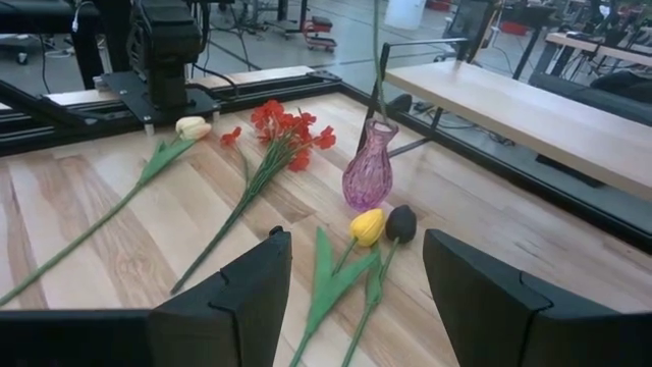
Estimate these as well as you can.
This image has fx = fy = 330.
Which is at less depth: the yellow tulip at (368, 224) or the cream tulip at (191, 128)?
yellow tulip
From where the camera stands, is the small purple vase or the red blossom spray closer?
small purple vase
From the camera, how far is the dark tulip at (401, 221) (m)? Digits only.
0.372
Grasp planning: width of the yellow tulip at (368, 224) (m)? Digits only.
0.043
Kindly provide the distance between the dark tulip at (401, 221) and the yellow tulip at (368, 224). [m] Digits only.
0.042
